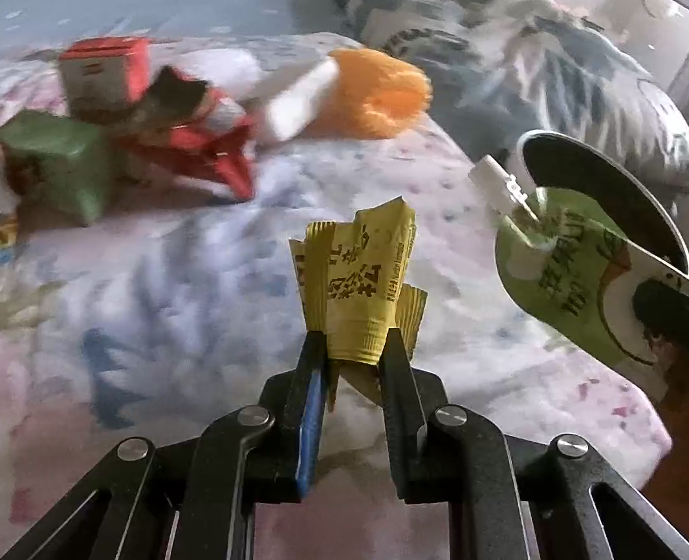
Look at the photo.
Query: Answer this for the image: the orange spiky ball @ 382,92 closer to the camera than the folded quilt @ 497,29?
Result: Yes
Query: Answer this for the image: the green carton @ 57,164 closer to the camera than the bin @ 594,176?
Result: Yes
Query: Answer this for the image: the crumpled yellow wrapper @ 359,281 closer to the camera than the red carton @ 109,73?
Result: Yes
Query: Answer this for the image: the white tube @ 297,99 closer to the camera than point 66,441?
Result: No
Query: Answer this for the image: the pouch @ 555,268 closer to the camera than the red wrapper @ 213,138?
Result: Yes
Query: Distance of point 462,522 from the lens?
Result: About 54mm
